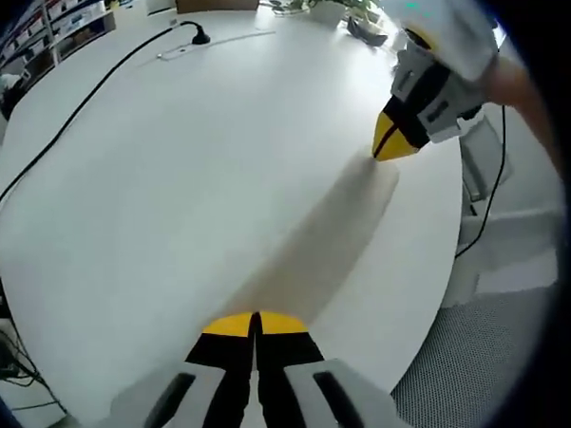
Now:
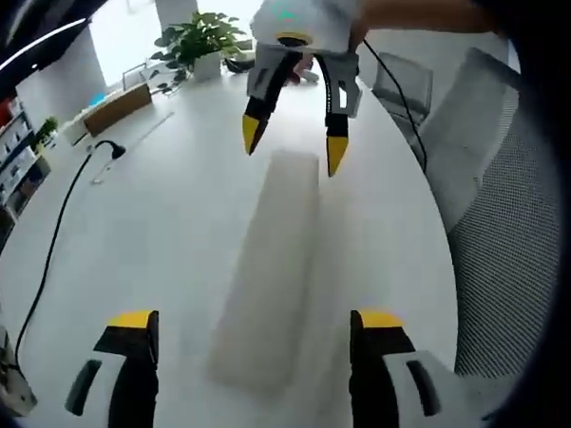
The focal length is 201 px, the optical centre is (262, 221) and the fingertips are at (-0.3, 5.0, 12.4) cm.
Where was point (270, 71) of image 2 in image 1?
[414, 76]
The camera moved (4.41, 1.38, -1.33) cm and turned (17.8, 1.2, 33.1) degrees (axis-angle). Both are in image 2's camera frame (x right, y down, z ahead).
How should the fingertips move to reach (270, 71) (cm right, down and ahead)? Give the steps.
In image 1: (414, 76)
Lens distortion: too large to triangulate
Depth: about 15.6 cm
Right of the camera: about 0.8 cm
Down from the camera: about -14.6 cm
Offset = (right, down, depth) - fingertips = (0.8, -14.6, 15.6) - (-0.3, 5.0, 12.4) = (1.1, -19.6, 3.2) cm
Between the fingers? no
